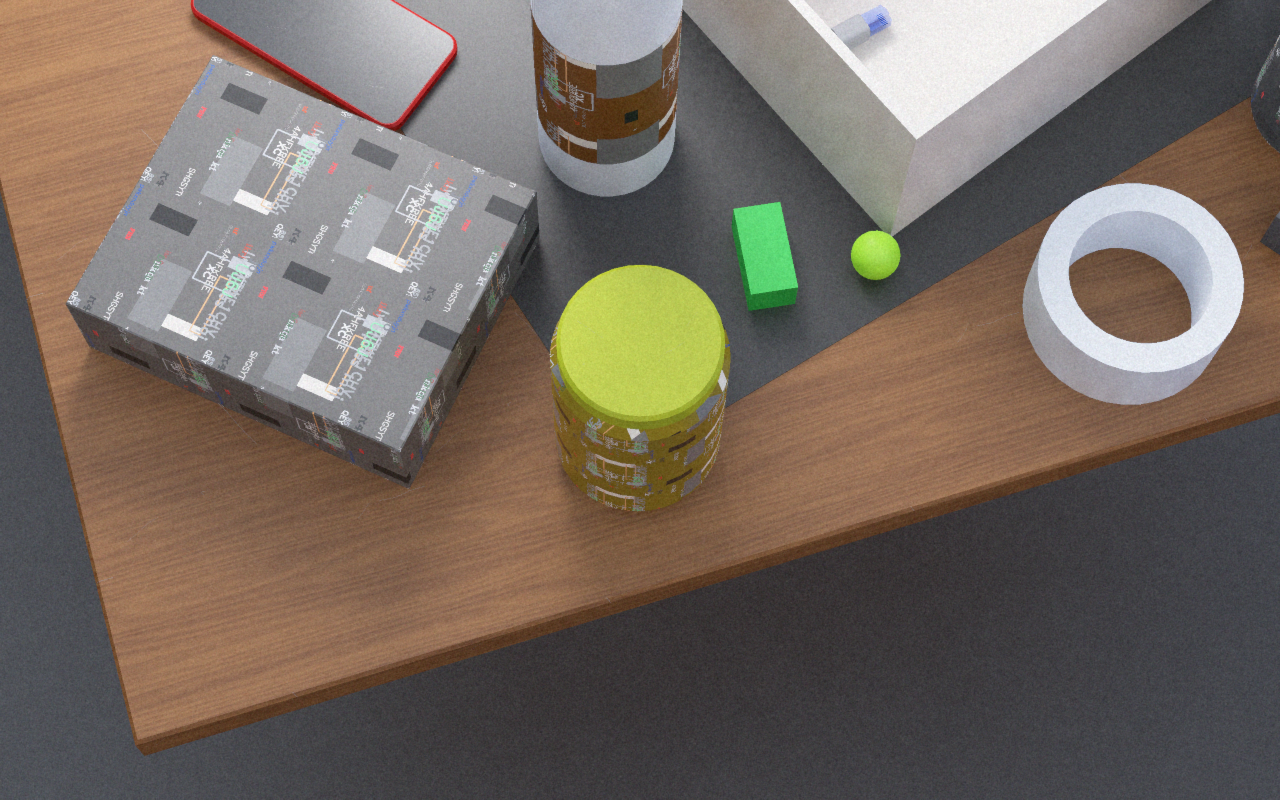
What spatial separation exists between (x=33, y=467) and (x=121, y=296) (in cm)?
75.8

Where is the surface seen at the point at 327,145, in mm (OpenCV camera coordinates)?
(-165, -134, 1237)

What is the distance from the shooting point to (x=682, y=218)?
1.291 meters

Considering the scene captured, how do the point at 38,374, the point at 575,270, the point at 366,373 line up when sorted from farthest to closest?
the point at 38,374 > the point at 575,270 > the point at 366,373

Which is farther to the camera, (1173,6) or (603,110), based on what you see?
(1173,6)

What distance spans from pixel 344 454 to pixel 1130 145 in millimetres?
469

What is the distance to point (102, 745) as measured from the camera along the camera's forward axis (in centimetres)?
183.9

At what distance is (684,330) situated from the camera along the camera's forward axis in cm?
112.1

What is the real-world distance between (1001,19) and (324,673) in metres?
0.529

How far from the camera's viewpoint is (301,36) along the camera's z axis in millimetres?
1318

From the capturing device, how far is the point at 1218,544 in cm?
190.9

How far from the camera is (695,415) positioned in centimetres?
112.4

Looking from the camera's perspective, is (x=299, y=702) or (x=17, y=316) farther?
(x=17, y=316)

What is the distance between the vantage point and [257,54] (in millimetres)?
1319

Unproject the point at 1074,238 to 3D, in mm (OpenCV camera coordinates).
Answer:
(230, -85, 1238)

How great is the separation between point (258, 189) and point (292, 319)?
77 millimetres

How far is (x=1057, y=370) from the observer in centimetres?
125.5

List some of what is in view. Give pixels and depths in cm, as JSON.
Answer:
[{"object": "plug", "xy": [862, 26], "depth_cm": 131.5}, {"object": "ball", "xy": [875, 255], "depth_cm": 125.7}]
